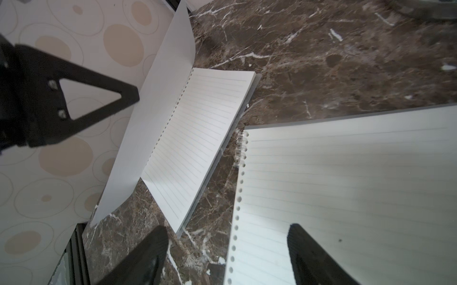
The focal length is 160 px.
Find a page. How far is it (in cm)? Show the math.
Pixel: (211, 97)
Endpoints: (157, 203), (223, 70)
Size in the image = √((223 − 157)² + (203 − 70)²) = 148 px
Physical size ≈ 25.8 cm
Distance from the camera = focal length × physical size ÷ size in the image = 160 × 25.8 ÷ 148 = 27.9 cm
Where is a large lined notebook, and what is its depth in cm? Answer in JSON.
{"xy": [357, 178], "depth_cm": 13.6}
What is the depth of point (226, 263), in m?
0.18
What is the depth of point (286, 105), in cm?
20.1
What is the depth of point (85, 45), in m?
0.42
